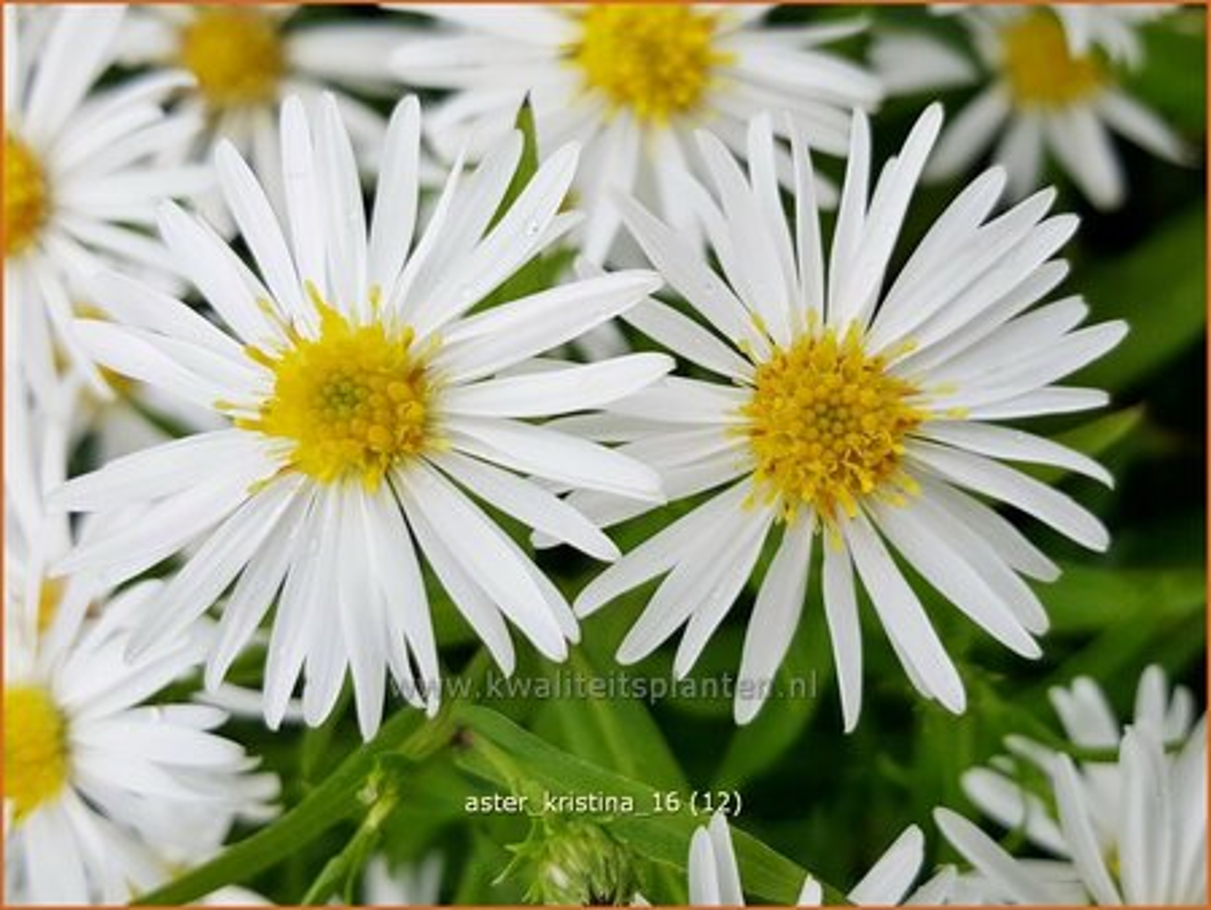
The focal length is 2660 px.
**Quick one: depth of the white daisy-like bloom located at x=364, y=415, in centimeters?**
roughly 15 cm

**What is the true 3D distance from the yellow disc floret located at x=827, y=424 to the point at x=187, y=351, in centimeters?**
roughly 4 cm

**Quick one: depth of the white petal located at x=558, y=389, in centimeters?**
roughly 14 cm

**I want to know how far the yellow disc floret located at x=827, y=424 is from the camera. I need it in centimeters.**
roughly 15 cm

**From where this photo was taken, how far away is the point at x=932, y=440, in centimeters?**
roughly 15 cm

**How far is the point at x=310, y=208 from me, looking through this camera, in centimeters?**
roughly 15 cm

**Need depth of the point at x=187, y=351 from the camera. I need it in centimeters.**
roughly 15 cm

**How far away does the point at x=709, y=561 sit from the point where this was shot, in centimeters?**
roughly 15 cm

